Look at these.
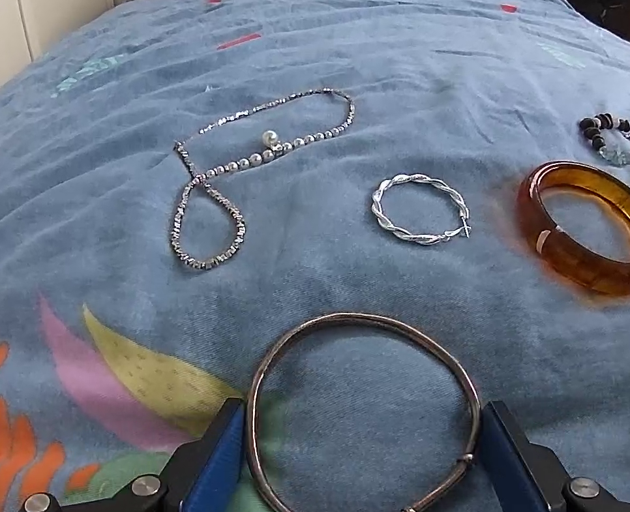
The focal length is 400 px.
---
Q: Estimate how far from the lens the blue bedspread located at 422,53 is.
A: Roughly 0.299 m.
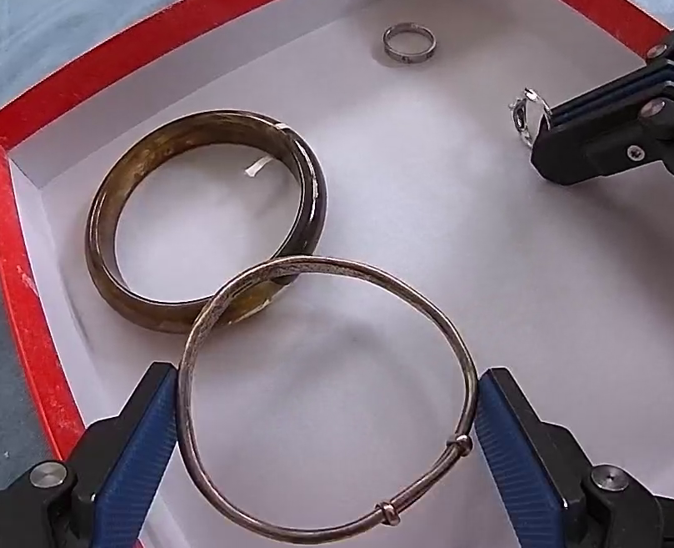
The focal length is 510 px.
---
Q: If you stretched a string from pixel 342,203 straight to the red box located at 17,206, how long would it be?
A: Roughly 0.102 m.
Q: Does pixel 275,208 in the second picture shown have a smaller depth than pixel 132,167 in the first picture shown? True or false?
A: True.
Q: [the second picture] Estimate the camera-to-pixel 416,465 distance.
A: Roughly 0.116 m.
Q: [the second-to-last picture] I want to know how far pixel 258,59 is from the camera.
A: Roughly 0.297 m.
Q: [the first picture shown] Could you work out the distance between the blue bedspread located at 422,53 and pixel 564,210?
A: Roughly 0.208 m.
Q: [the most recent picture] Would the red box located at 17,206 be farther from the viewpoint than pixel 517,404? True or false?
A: True.
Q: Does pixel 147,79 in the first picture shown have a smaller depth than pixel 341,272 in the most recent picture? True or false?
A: False.
